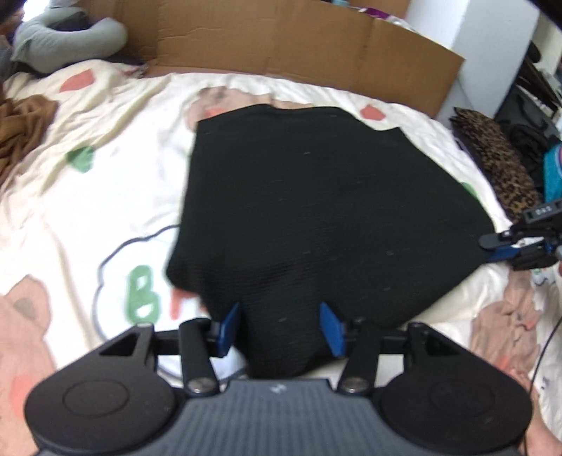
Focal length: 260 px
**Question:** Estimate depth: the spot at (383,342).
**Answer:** The depth of the spot at (383,342) is 9 centimeters.

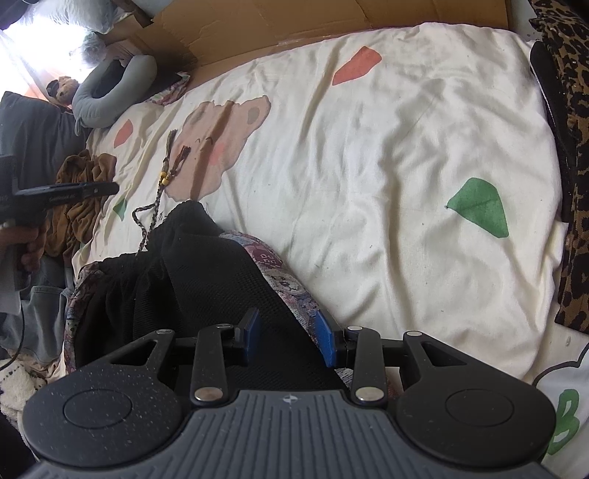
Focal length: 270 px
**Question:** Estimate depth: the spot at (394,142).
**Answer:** The depth of the spot at (394,142) is 22 centimeters.

